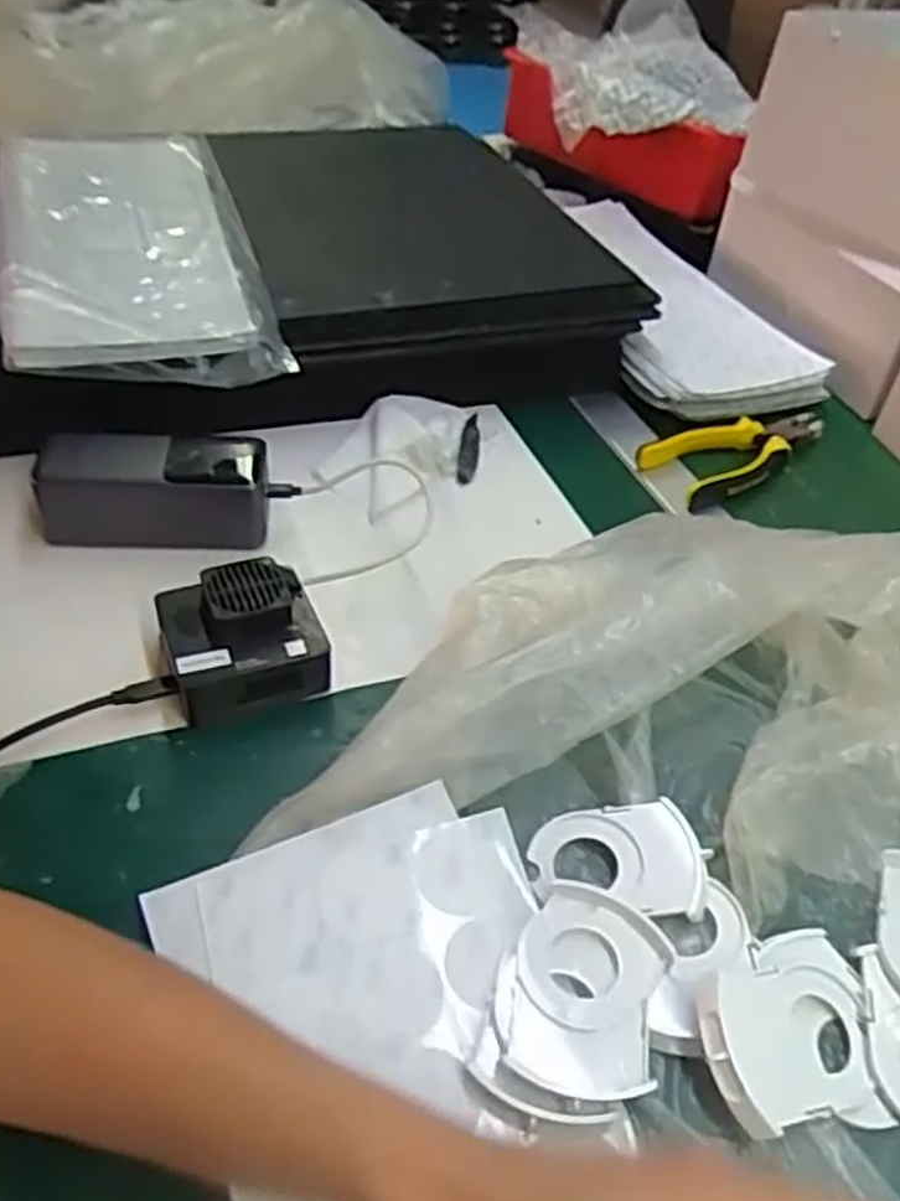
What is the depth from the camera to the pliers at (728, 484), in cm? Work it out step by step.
Opposite edges: (638, 473), (821, 417)
Actual span across the line of sight ≈ 14.2 cm
Apparent span = √((821 - 638)² + (473 - 417)²) = 191 px
Focal length ≈ 930 px
Depth = focal length × actual span / apparent span = 930 × 14.2 / 191 = 69.1 cm
